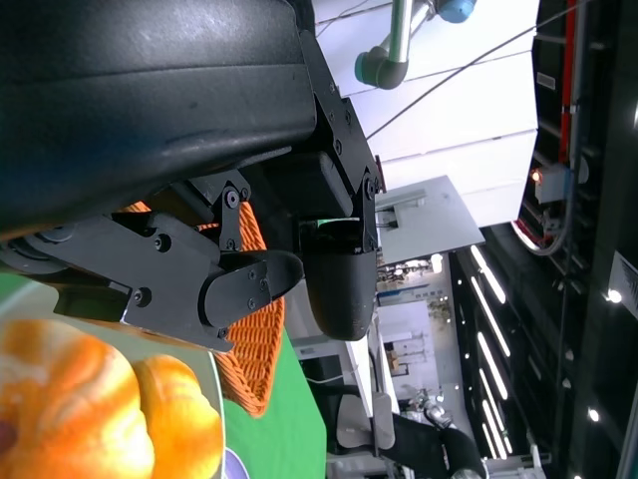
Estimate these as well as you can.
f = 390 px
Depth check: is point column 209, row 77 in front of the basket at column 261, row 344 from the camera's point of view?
yes

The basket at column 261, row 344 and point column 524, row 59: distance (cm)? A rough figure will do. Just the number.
199

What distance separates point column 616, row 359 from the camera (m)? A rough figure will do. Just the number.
3.91

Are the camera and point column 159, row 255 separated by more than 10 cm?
no

